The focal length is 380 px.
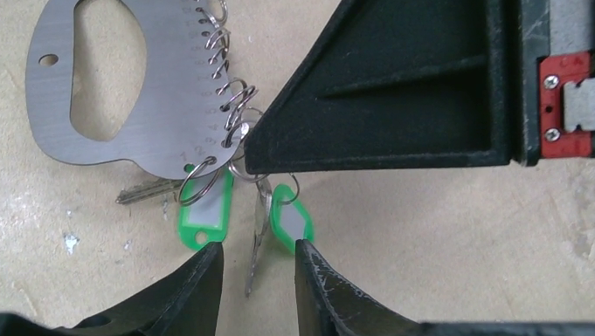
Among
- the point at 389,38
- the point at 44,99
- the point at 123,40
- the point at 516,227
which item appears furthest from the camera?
the point at 516,227

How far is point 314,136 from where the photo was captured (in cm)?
11.5

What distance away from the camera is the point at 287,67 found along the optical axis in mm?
212

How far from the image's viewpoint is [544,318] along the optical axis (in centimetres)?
20.2

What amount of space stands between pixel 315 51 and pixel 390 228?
0.114 meters

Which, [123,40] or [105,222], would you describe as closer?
[105,222]

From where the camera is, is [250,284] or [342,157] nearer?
[342,157]

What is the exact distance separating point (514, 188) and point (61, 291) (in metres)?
0.242

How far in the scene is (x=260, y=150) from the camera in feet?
0.411

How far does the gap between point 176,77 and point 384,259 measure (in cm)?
13.4

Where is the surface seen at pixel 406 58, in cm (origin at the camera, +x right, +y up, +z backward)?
(2.8, 2.8, -10.1)

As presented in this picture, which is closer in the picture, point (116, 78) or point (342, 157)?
point (342, 157)

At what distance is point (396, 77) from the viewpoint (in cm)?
9.8

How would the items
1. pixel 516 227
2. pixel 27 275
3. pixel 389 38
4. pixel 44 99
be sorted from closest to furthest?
pixel 389 38 < pixel 27 275 < pixel 44 99 < pixel 516 227

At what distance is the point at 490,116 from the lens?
0.085m

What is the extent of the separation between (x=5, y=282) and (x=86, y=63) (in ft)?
0.345

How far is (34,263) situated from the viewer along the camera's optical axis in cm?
14.3

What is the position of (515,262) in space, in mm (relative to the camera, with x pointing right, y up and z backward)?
(120, -52, -210)

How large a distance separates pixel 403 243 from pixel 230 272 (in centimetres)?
9.0

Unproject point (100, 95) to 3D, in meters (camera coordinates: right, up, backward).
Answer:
(-0.094, 0.035, -0.176)

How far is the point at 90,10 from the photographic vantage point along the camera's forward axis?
19.0 cm

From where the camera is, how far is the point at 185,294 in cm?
8.6

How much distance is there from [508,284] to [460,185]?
0.058 meters
